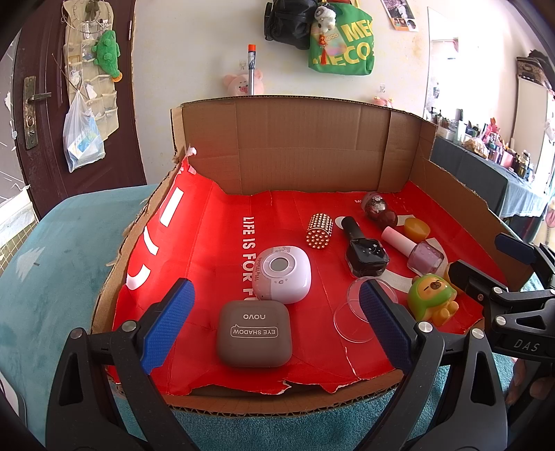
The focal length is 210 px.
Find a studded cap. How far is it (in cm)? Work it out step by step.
Pixel: (319, 231)
Opposite edges: (315, 248), (323, 213)
Size in pixels = √((323 - 315)² + (248 - 213)²) = 36 px
Real size ≈ 3.7 cm
Distance from the camera = focal length × real size / size in pixels = 210 × 3.7 / 36 = 21.6 cm
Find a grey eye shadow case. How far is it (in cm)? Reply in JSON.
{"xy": [254, 333], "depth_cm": 12.1}
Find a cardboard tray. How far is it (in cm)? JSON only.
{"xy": [298, 153], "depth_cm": 27.4}
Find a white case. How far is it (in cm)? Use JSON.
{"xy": [282, 274], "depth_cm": 15.3}
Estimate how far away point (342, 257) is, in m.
0.201
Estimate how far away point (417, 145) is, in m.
0.274
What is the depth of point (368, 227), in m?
0.248
